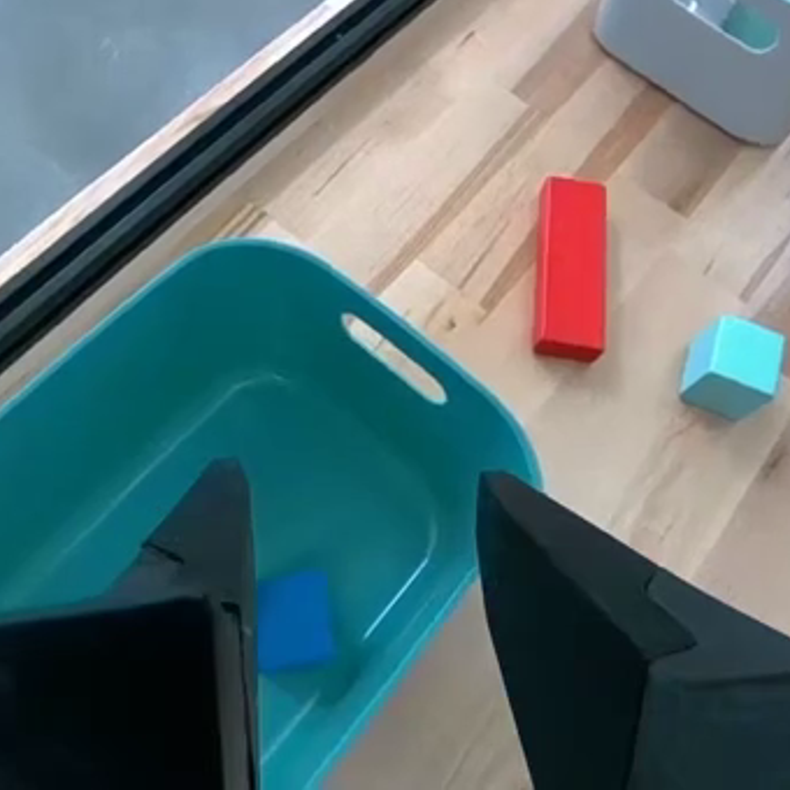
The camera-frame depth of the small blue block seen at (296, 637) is 26.7 cm.
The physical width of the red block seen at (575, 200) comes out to 3.2 cm.
